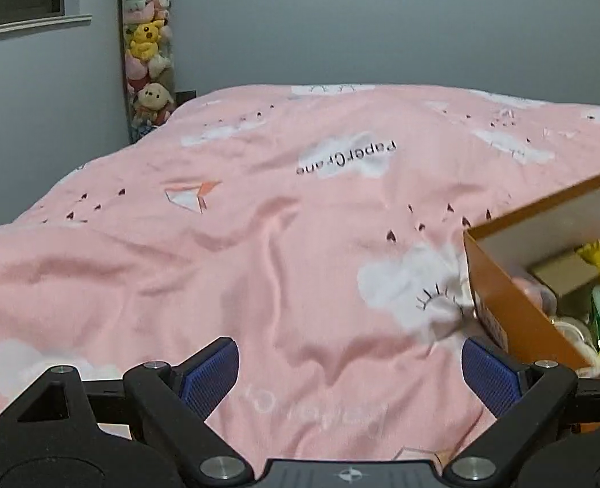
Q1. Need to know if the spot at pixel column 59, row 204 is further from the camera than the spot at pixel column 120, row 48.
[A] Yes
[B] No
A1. [B] No

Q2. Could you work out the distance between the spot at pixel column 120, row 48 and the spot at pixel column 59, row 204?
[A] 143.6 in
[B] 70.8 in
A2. [B] 70.8 in

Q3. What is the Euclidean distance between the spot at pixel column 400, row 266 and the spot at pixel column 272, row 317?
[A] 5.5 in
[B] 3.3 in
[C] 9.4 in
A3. [A] 5.5 in

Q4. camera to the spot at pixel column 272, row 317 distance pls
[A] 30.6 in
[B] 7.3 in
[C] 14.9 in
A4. [C] 14.9 in

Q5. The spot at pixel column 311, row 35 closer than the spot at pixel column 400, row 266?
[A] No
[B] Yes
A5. [A] No

